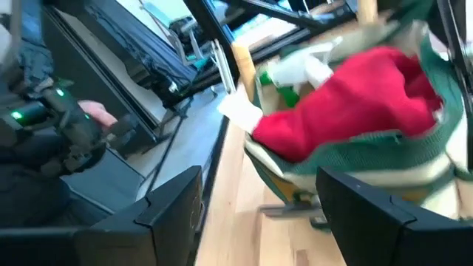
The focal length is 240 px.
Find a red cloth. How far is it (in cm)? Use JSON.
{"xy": [377, 97], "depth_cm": 14.2}
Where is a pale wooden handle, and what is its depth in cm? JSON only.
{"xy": [372, 18], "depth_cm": 21.6}
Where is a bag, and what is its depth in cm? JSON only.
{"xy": [412, 166], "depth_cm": 13.4}
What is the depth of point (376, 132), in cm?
14.3
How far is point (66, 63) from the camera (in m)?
2.458
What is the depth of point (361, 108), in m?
0.150
